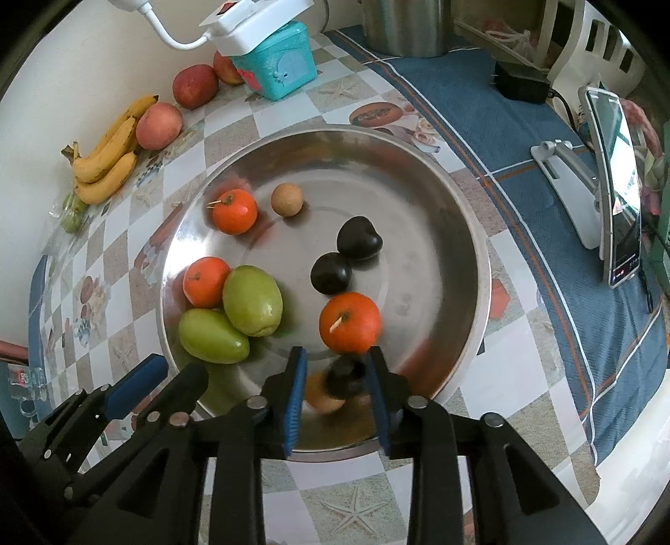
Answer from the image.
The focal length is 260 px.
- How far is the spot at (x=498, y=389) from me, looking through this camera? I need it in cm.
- approx. 13.5 cm
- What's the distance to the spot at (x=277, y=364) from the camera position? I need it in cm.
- approx. 16.8 cm
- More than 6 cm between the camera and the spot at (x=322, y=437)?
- yes
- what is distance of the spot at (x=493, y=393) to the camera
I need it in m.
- approx. 0.135 m
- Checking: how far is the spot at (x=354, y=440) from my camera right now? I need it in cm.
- approx. 12.2 cm
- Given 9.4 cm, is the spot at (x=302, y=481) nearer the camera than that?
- no
